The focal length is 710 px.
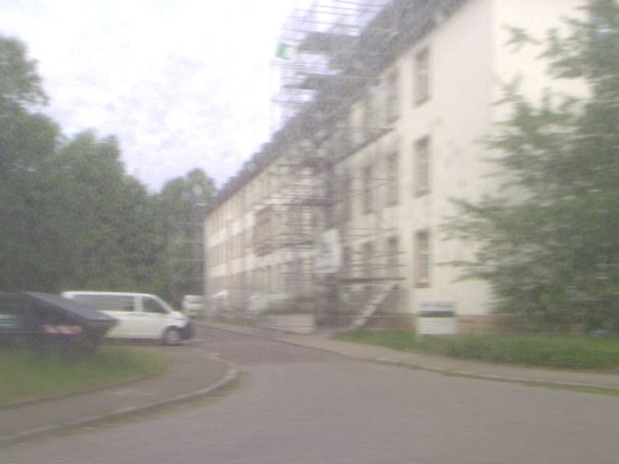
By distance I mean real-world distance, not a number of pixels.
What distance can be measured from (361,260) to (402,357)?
15.2 meters

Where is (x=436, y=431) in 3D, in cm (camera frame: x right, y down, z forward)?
(149, 226, 834)

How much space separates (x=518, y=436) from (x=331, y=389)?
5029 mm

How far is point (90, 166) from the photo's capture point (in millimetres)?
54192

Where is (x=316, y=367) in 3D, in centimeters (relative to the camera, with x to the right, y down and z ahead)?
(16, 322, 1747)

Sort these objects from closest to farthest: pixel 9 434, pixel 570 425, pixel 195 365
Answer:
1. pixel 9 434
2. pixel 570 425
3. pixel 195 365

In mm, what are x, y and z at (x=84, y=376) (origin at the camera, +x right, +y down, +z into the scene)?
(-4007, 2464, 12228)

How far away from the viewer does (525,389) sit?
1400 centimetres

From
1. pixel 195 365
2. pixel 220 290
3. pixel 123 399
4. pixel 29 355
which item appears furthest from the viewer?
pixel 220 290

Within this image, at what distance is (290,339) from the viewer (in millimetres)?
30405

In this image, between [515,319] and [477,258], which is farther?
[477,258]

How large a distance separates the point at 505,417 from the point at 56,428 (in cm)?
596

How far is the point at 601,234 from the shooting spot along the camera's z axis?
1790cm

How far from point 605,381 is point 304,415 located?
304 inches

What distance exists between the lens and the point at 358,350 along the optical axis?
899 inches

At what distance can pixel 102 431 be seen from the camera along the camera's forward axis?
8935 millimetres

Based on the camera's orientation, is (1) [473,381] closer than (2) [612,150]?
Yes

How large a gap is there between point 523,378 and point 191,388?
23.6ft

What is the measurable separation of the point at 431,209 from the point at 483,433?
66.3ft

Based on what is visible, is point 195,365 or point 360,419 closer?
point 360,419

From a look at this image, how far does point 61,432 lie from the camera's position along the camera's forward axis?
8.70 metres

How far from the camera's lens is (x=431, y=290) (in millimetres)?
27752

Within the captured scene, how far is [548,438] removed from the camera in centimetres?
803
